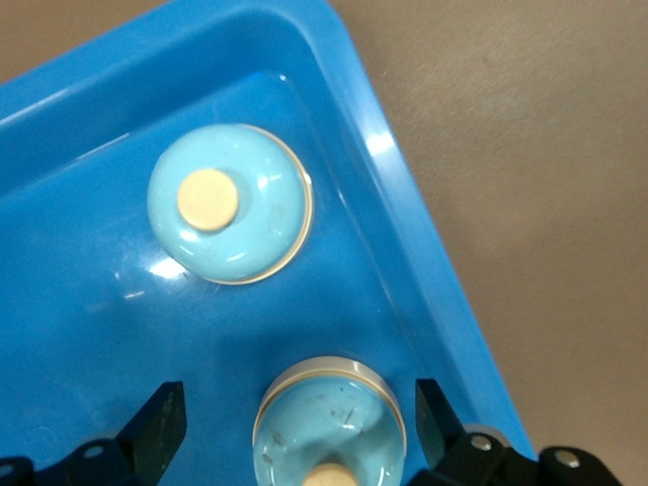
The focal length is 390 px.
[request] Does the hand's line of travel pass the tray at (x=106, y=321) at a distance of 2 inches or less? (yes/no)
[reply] No.
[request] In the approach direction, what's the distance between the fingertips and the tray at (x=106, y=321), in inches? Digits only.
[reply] 0.5
